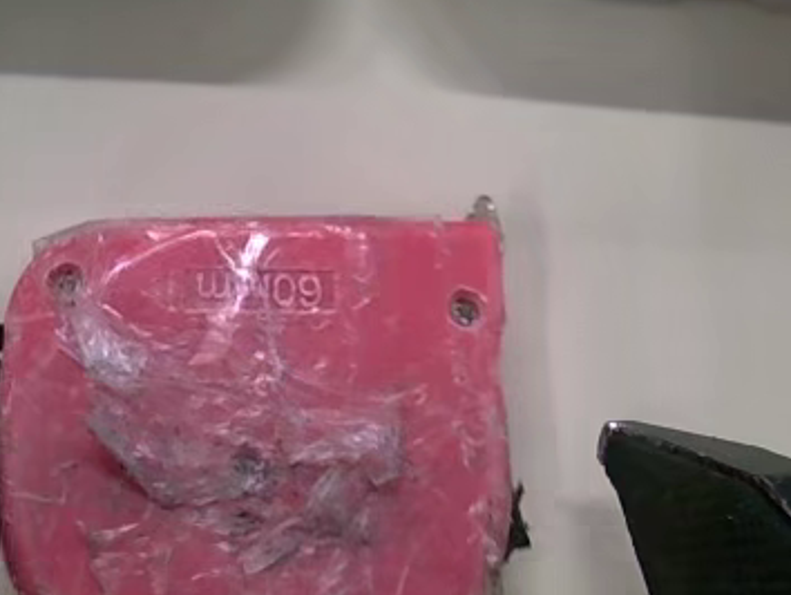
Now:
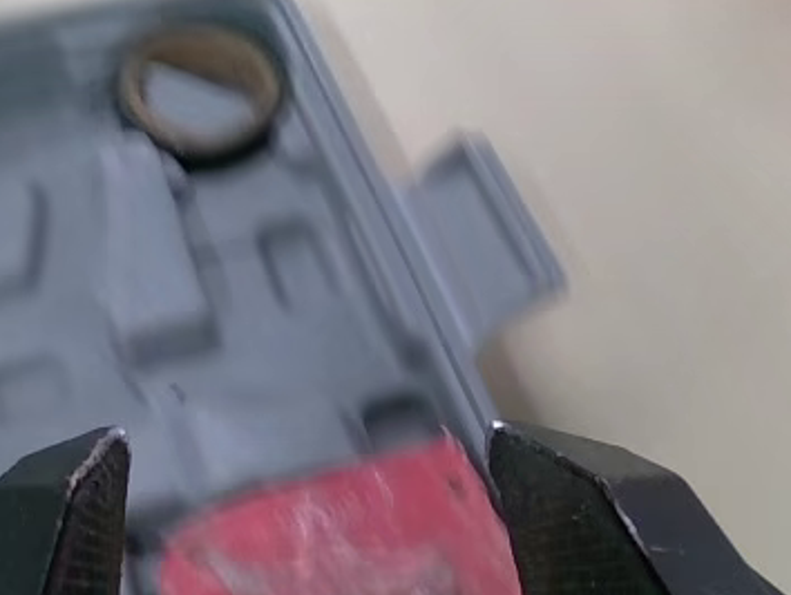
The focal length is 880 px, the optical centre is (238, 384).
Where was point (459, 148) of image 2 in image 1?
out of view
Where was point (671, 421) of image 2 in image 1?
out of view
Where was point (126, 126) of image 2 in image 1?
out of view
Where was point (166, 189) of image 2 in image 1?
out of view
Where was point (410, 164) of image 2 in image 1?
out of view
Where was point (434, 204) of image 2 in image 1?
out of view
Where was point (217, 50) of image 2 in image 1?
out of view
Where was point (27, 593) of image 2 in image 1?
on the gripper
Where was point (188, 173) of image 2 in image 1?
out of view
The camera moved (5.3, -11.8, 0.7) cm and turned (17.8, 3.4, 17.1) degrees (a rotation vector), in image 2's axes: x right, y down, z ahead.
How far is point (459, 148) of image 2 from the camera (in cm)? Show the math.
In image 1: out of view, so can't triangulate
Estimated depth ≈ 17.6 cm
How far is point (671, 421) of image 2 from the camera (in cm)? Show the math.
In image 1: out of view, so can't triangulate
Estimated depth ≈ 17.4 cm
